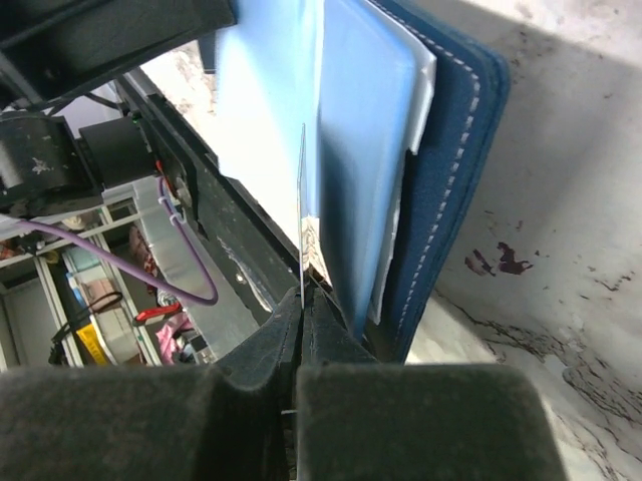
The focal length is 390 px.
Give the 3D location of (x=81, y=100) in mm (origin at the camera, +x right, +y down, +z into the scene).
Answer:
(-266, -157, 427)

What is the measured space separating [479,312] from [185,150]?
0.994 feet

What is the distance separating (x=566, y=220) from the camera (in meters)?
0.092

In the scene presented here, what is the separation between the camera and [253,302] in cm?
35.0

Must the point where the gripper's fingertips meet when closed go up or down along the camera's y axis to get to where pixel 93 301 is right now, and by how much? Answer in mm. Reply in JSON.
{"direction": "down", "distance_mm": 316}

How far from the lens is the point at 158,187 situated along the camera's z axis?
0.494 metres

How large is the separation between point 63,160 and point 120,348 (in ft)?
7.031

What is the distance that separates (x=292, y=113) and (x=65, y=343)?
101.00 inches

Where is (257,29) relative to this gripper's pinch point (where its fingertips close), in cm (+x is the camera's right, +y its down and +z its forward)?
(-2.0, -10.1, 0.0)

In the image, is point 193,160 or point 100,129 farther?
point 100,129

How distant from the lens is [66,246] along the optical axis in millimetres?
2495

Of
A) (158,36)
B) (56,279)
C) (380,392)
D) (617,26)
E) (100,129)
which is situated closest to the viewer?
(380,392)

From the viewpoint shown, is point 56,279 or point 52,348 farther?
point 56,279

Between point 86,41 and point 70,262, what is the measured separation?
275.6 cm

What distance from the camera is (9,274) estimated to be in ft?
8.108

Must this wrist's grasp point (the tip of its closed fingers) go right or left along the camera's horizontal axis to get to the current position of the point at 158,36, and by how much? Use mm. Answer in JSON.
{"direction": "left", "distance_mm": 59}

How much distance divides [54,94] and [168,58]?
0.150 m

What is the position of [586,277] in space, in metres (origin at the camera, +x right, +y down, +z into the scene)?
(0.063, 0.008, 0.094)

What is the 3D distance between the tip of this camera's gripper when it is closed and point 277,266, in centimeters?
12.7

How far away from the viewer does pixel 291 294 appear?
13.3 cm

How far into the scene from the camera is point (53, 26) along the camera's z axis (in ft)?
0.463

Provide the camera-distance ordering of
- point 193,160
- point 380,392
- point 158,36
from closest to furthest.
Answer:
point 380,392
point 158,36
point 193,160

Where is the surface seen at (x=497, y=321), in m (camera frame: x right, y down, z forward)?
(0.055, 0.025, 0.124)

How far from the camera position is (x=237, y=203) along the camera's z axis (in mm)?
296

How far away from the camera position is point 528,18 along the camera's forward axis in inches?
3.21

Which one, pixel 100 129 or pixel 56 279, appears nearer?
pixel 100 129

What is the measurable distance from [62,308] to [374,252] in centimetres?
274.6
